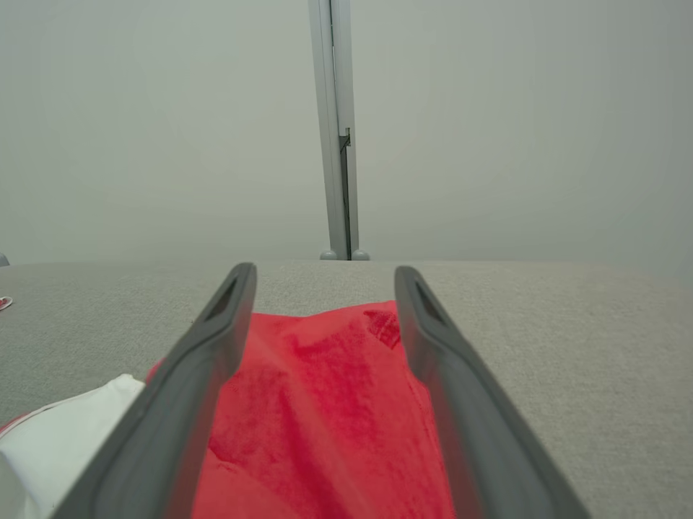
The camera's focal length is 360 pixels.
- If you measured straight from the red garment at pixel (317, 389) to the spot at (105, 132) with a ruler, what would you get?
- About 78.8 cm.
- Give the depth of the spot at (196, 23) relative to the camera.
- About 61.5 cm.
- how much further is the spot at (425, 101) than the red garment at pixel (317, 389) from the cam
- About 38.0 cm.
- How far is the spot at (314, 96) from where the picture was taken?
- About 64.6 cm.
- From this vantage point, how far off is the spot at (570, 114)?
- About 60.1 cm.
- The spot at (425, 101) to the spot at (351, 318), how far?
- About 49.0 cm.
